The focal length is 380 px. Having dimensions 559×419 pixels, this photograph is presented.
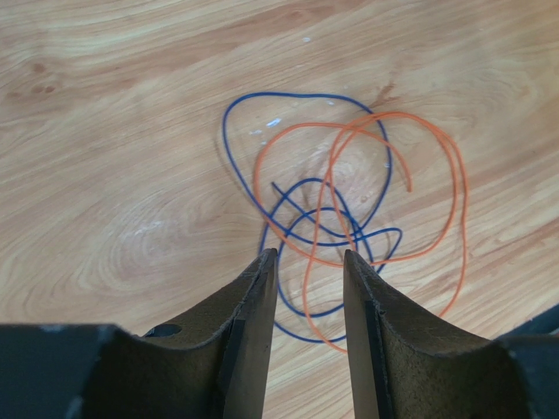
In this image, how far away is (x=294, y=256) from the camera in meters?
0.24

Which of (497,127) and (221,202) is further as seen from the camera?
(497,127)

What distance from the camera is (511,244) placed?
271 mm

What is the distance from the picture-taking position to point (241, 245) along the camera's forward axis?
236 mm

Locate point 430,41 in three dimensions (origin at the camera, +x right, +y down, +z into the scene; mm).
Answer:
(99, -111, 241)

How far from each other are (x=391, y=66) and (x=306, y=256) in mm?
135

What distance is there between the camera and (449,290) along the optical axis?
26.5 cm

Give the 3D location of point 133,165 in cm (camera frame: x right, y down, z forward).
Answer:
(-8.2, -2.5, 22.0)

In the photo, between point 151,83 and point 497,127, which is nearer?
point 151,83

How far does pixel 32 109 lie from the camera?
0.685 ft

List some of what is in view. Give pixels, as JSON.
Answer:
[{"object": "blue cable", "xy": [301, 93]}]

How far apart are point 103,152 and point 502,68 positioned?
264mm

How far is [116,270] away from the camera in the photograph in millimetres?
225

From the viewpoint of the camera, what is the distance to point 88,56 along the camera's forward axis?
0.21 m

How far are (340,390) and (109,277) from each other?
16.9 centimetres

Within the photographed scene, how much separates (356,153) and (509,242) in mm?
141

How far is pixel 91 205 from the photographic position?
0.718 feet

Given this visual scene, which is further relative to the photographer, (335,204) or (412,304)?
(335,204)
